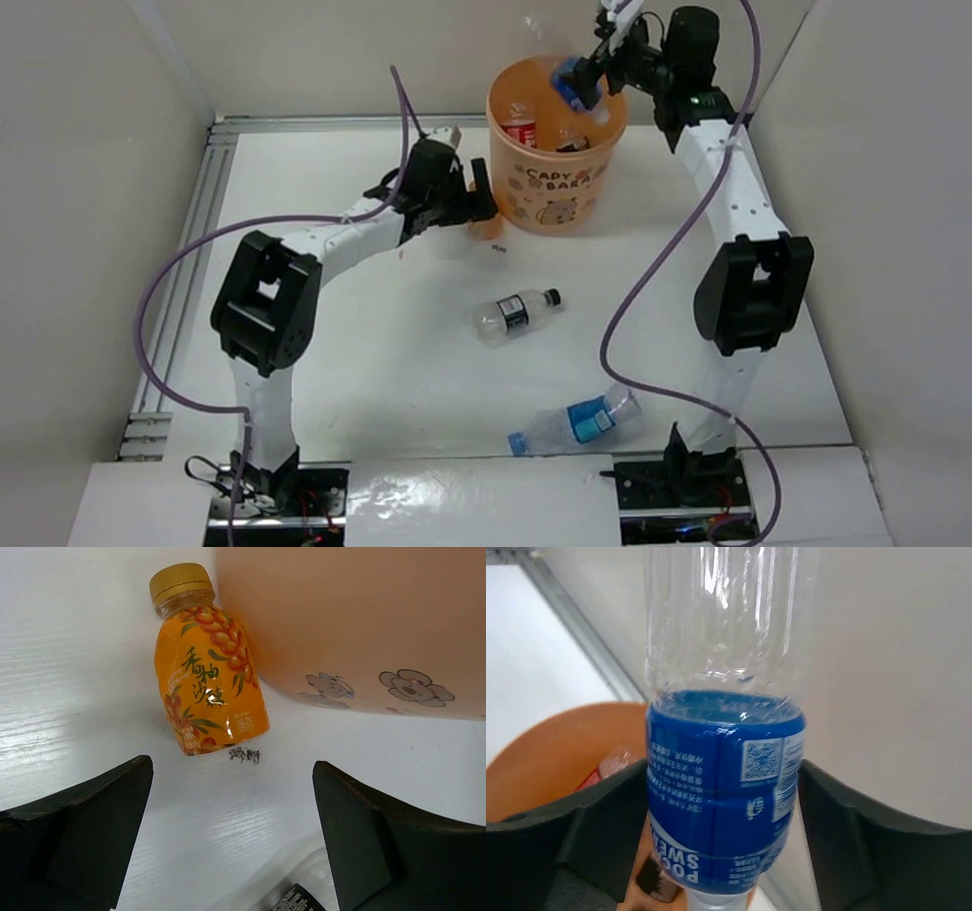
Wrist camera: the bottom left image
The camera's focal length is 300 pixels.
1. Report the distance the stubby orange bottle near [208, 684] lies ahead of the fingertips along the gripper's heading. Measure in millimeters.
47 millimeters
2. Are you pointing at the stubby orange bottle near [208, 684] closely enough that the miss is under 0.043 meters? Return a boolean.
True
